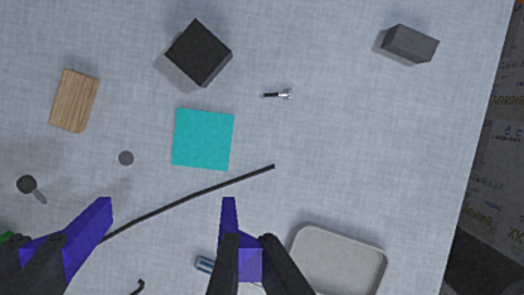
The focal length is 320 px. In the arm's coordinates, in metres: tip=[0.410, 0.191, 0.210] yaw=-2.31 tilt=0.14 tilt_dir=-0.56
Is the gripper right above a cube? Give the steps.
Cube: at (199, 53)
Spot straight below the gripper: (212, 144)
Error right in the image ~ -0.009 m
Error up in the image ~ 0.105 m
Image right, in the arm's axes = (cos(yaw), sin(yaw)) = (cos(-2.31), sin(-2.31)) = (-0.674, -0.739)
Image up, in the arm's axes = (-sin(yaw), cos(yaw)) = (0.739, -0.674)
Move = error right * image right + error up * image up = -0.009 * (-0.674, -0.739) + 0.105 * (0.739, -0.674) = (0.084, -0.064) m
Goal = tip + move = (0.410, 0.191) + (0.084, -0.064) = (0.494, 0.127) m
Length of the move = sqrt(0.084**2 + (-0.064)**2) = 0.106 m
Lined up (within 0.02 m)? 0.106 >= 0.02, so no
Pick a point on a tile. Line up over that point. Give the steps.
Tile: at (202, 139)
Spot straight below the gripper: (212, 144)
Error right in the image ~ -0.013 m
Error up in the image ~ 0.007 m
Image right, in the arm's axes = (cos(yaw), sin(yaw)) = (cos(-2.31), sin(-2.31)) = (-0.674, -0.739)
Image up, in the arm's axes = (-sin(yaw), cos(yaw)) = (0.739, -0.674)
Move = error right * image right + error up * image up = -0.013 * (-0.674, -0.739) + 0.007 * (0.739, -0.674) = (0.014, 0.005) m
Goal = tip + move = (0.410, 0.191) + (0.014, 0.005) = (0.424, 0.196) m
Length of the move = sqrt(0.014**2 + 0.005**2) = 0.015 m
Lined up before the move (within 0.02 m)? 0.015 < 0.02, so yes
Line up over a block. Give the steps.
Block: at (73, 101)
Spot straight below the gripper: (212, 144)
Error right in the image ~ -0.162 m
Error up in the image ~ 0.053 m
Image right, in the arm's axes = (cos(yaw), sin(yaw)) = (cos(-2.31), sin(-2.31)) = (-0.674, -0.739)
Image up, in the arm's axes = (-sin(yaw), cos(yaw)) = (0.739, -0.674)
Move = error right * image right + error up * image up = -0.162 * (-0.674, -0.739) + 0.053 * (0.739, -0.674) = (0.148, 0.084) m
Goal = tip + move = (0.410, 0.191) + (0.148, 0.084) = (0.558, 0.275) m
Length of the move = sqrt(0.148**2 + 0.084**2) = 0.170 m
Lined up before the move (within 0.02 m)? 0.170 >= 0.02, so no
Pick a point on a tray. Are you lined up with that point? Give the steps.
Tray: at (339, 264)
Spot straight below the gripper: (212, 144)
Error right in the image ~ 0.163 m
Error up in the image ~ -0.155 m
Image right, in the arm's axes = (cos(yaw), sin(yaw)) = (cos(-2.31), sin(-2.31)) = (-0.674, -0.739)
Image up, in the arm's axes = (-sin(yaw), cos(yaw)) = (0.739, -0.674)
Move = error right * image right + error up * image up = 0.163 * (-0.674, -0.739) + (-0.155) * (0.739, -0.674) = (-0.224, -0.016) m
Goal = tip + move = (0.410, 0.191) + (-0.224, -0.016) = (0.186, 0.175) m
Length of the move = sqrt((-0.224)**2 + (-0.016)**2) = 0.225 m
Lined up (within 0.02 m)? 0.225 >= 0.02, so no
